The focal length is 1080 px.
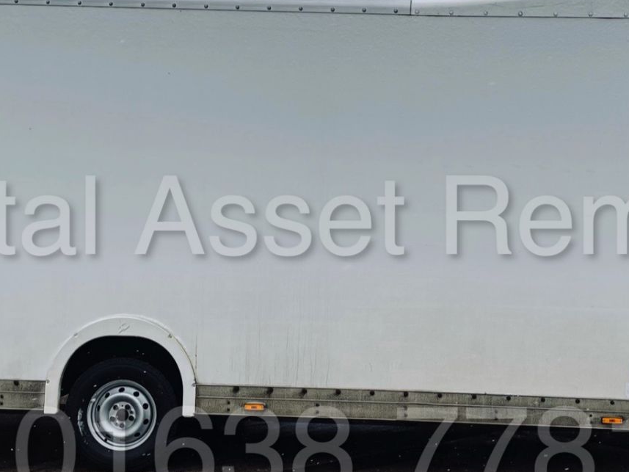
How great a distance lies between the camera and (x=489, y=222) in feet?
21.1

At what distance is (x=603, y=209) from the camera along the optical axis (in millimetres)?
6350

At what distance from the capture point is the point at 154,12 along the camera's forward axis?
6.71 meters

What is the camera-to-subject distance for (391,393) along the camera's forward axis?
21.4 ft

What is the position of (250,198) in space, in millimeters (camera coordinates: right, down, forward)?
(-384, -230, 6615)

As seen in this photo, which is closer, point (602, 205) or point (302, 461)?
point (602, 205)

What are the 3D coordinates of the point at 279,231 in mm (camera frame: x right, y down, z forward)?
(-210, -28, 6595)

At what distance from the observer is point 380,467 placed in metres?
7.32

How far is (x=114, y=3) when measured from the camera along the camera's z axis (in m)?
6.73

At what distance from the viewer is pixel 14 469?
7.30 metres

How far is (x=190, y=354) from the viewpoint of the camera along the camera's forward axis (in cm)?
668

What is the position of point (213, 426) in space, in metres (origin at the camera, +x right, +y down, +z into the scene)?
(-0.75, 1.43, 8.29)

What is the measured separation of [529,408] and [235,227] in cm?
208

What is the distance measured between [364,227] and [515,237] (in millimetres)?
915

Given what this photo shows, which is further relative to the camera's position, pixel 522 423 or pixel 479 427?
pixel 479 427

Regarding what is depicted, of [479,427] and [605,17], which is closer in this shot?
[605,17]

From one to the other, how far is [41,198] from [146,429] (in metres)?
1.57

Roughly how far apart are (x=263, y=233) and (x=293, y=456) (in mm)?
1879

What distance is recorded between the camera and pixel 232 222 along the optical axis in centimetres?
662

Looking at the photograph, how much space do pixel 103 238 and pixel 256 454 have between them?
202 centimetres

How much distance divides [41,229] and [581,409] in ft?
11.4
